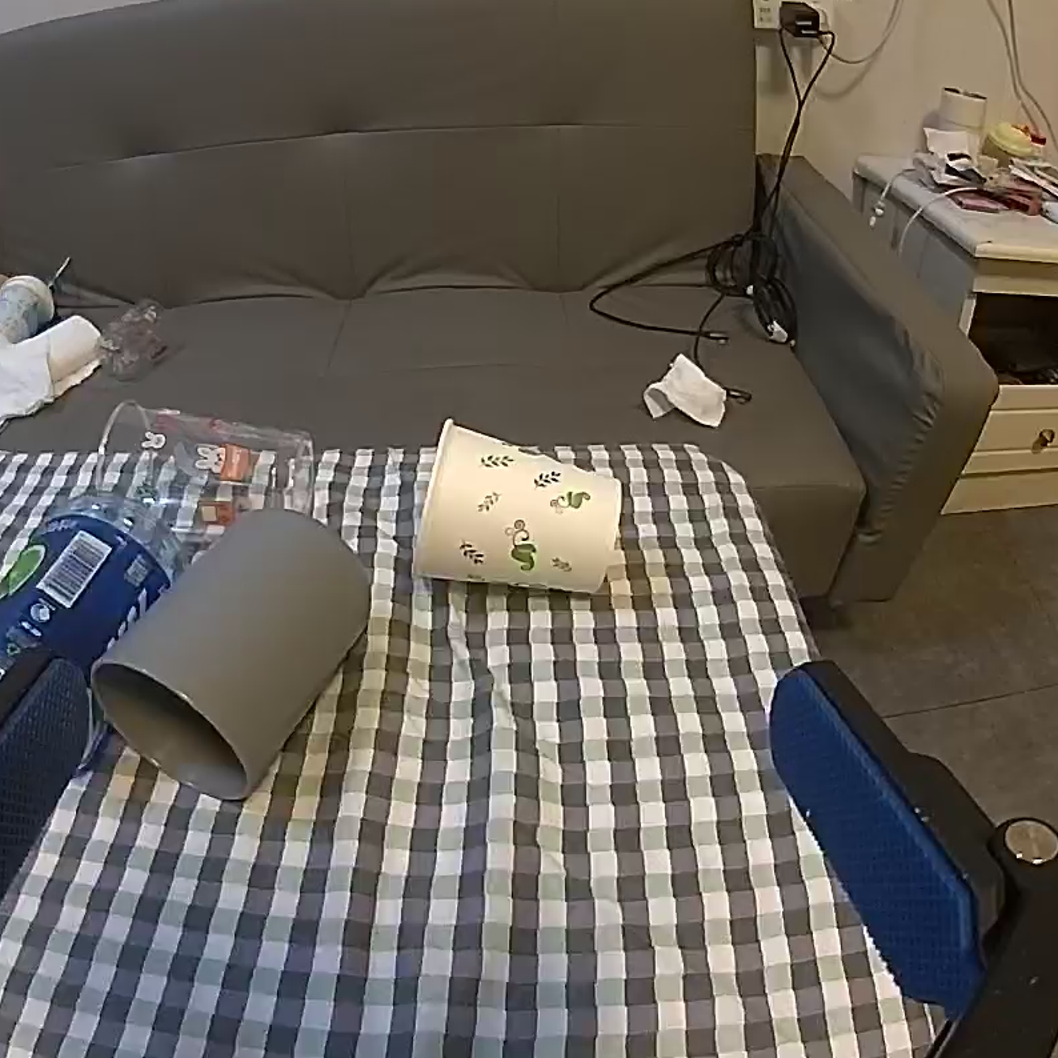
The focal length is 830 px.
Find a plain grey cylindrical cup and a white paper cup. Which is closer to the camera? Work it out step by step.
Plain grey cylindrical cup: at (229, 660), depth ≈ 26.8 cm
White paper cup: at (511, 516), depth ≈ 33.6 cm
Compare the depths: 26.8 < 33.6
Answer: plain grey cylindrical cup
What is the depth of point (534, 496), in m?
0.339
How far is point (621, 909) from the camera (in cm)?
23.7
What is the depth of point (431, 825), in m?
0.270
